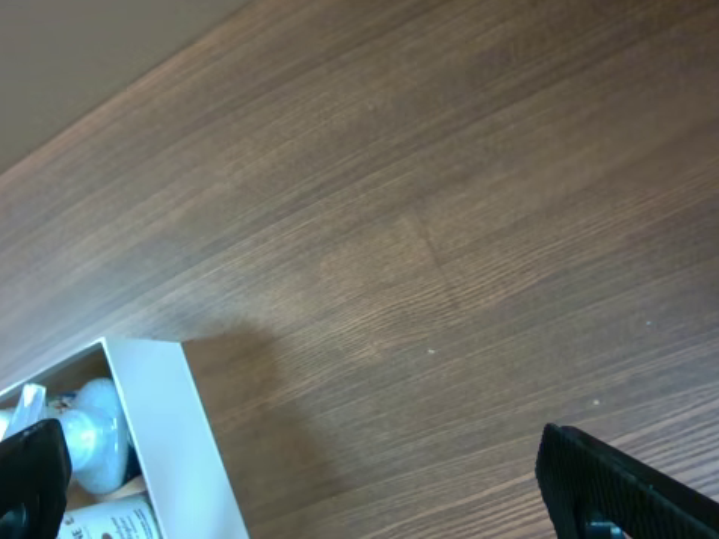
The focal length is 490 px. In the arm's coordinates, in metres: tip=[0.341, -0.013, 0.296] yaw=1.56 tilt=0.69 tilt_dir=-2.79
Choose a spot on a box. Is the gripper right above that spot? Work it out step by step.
Box: pixel (185, 480)
Going straight down, the gripper lands at: (429, 390)
Offset right in the picture ≈ -0.176 m
Offset up in the picture ≈ -0.067 m
Picture right, in the arm's axes = (cos(yaw), sin(yaw)) = (cos(1.56), sin(1.56)) = (0.011, 1.000)
Picture up, in the arm's axes = (-sin(yaw), cos(yaw)) = (-1.000, 0.011)
Move = offset right × picture right + offset up × picture up = -0.176 × (0.011, 1.000) + (-0.067) × (-1.000, 0.011) = (0.065, -0.177) m
Target = tip + move = (0.341, -0.013) + (0.065, -0.177) = (0.406, -0.190) m
Distance to move = √(0.065² + (-0.177)²) = 0.189 m
Lined up (within 0.02 m)? 0.189 ≥ 0.02, so no
